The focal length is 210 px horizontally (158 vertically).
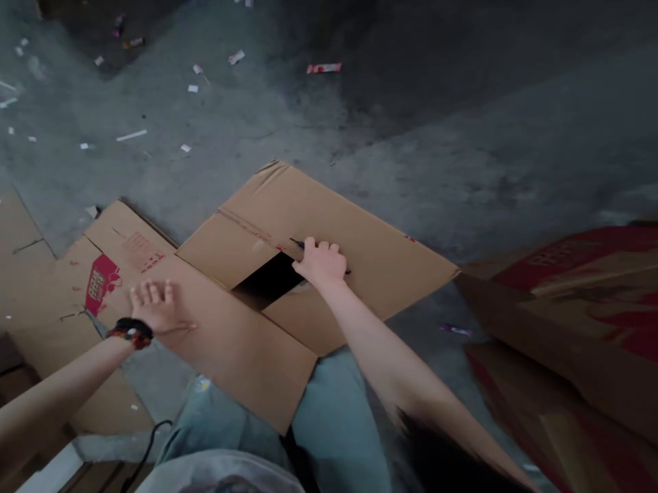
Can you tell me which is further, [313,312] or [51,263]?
[51,263]

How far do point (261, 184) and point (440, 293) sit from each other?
983 millimetres

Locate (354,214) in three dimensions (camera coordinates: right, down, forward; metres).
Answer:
(0.044, -0.082, 0.461)

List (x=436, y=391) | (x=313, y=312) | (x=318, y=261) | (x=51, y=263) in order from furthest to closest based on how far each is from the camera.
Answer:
(x=51, y=263), (x=313, y=312), (x=318, y=261), (x=436, y=391)

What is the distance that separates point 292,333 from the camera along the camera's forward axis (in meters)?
0.502

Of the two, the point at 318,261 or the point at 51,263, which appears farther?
the point at 51,263

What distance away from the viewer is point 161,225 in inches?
33.45

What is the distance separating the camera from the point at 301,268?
438 millimetres

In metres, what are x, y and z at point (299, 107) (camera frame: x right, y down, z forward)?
(-0.109, -0.715, 0.849)

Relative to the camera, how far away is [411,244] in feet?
1.587

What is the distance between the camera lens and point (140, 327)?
0.816 ft

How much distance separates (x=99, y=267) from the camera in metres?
0.848

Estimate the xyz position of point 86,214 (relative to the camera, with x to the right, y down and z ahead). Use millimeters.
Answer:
(-1242, -234, 770)

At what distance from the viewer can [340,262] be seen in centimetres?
43.4

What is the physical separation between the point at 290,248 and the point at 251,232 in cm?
9.8

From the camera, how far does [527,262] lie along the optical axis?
0.939 m

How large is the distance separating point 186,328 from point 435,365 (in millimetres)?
1316

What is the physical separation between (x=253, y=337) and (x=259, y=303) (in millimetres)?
104

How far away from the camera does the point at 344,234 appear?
0.466 metres

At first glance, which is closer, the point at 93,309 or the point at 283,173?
the point at 283,173

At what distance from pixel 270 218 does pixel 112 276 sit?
117.2cm

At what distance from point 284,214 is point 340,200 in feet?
0.366

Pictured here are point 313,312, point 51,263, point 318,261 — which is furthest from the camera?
point 51,263
